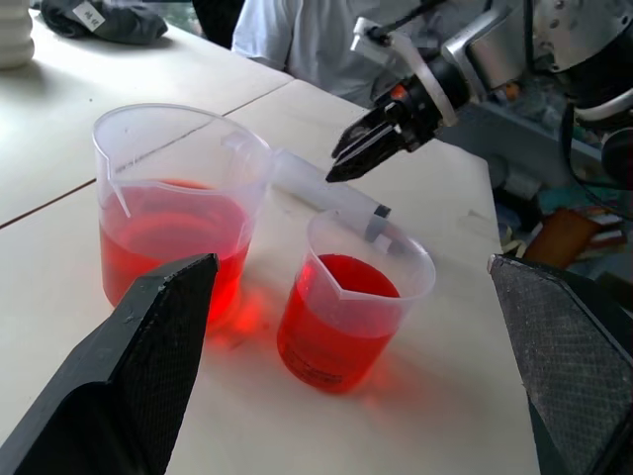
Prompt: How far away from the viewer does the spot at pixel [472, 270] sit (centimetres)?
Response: Around 39.5 centimetres

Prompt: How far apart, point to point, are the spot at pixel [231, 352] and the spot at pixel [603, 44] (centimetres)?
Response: Around 32.5 centimetres

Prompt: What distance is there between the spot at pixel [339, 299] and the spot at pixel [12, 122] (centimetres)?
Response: Around 34.5 centimetres

